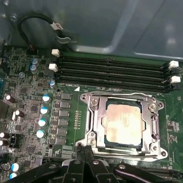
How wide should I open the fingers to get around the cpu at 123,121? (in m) 0.044 meters
